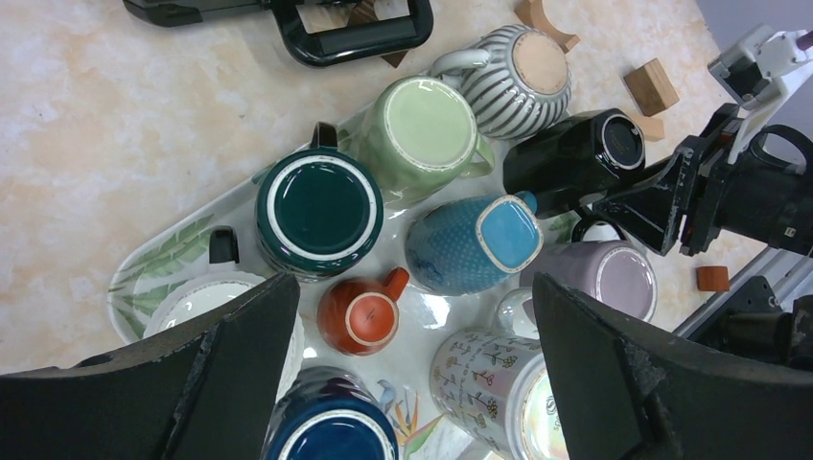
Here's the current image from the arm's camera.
Where would the leaf-print tray at pixel [168, 261] land, top or bottom, once the image is given a quarter-turn clockwise?
=> Top.
If I drag the blue mug at pixel [476, 239] straight toward the dark teal mug at pixel [320, 205], which way does it move in the image, right or left?
=> Left.
If you packed items into a bag while scanning the picture left to right, would the dark teal mug at pixel [320, 205] go in after the blue mug at pixel [476, 239]?
=> No.
